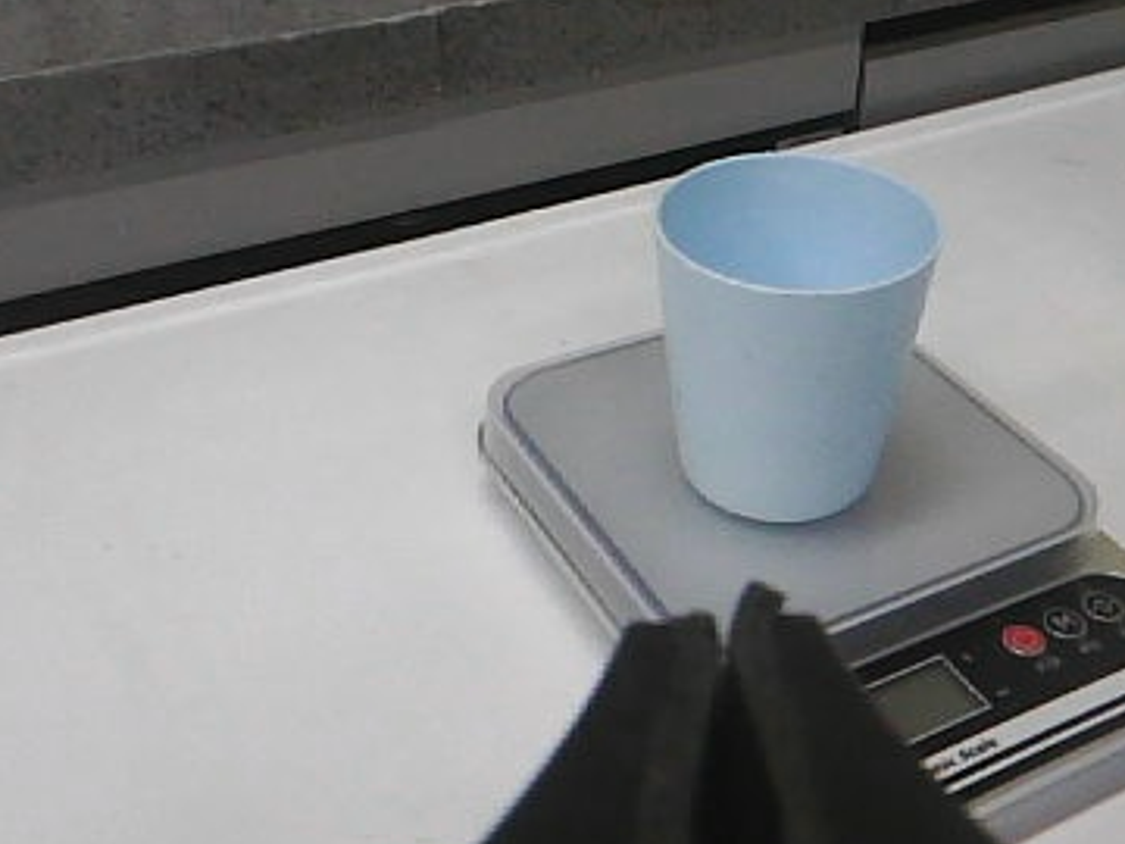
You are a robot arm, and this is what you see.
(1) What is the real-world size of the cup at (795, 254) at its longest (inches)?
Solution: 4.0 inches
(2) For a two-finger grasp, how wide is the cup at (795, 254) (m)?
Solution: 0.064 metres
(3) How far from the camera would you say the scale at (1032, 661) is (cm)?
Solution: 40.9 centimetres
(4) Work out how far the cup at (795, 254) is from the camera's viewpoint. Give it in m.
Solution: 0.444 metres
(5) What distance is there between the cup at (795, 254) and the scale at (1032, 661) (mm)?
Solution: 132 millimetres
